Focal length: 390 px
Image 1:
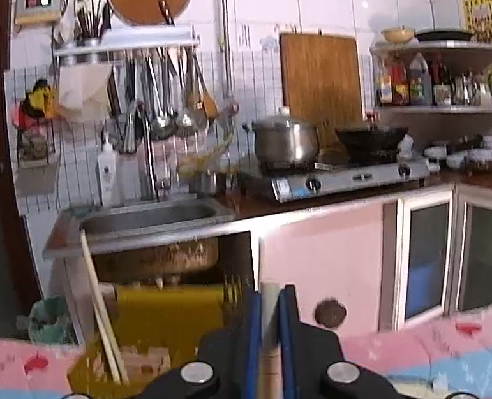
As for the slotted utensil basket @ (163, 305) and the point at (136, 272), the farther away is the point at (136, 272).
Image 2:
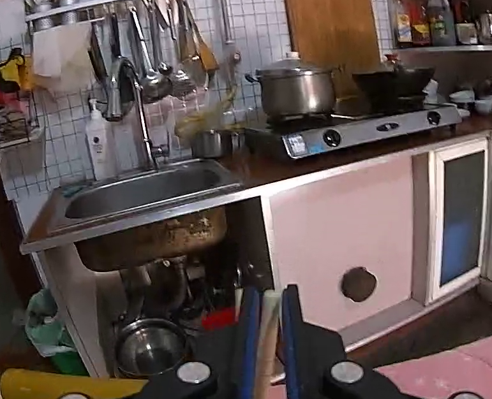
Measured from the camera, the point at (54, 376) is 16 cm away.
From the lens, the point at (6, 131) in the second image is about 109 cm away.
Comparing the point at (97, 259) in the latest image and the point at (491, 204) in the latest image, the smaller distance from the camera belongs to the point at (97, 259) in the latest image.
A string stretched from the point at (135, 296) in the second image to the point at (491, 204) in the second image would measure 144 cm.
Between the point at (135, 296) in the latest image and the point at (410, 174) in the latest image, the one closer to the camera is the point at (410, 174) in the latest image.
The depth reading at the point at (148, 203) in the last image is 101 cm.
